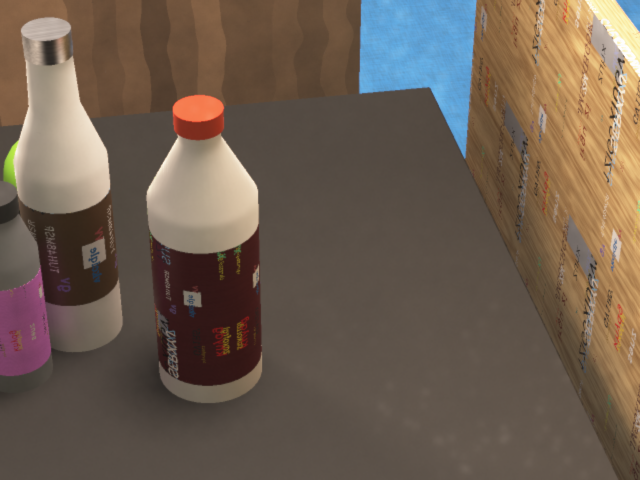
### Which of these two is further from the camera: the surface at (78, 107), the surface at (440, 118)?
The surface at (440, 118).

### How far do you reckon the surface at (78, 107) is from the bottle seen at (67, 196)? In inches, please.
2.2 inches.

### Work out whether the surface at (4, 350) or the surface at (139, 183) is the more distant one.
The surface at (139, 183).

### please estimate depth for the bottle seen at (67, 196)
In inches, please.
38.2 inches.

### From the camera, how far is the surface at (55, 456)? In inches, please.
37.9 inches.

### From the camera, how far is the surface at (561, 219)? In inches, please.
44.8 inches.

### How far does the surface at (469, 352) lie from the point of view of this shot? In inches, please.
41.1 inches.

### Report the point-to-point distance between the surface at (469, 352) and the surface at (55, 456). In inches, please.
11.3 inches.

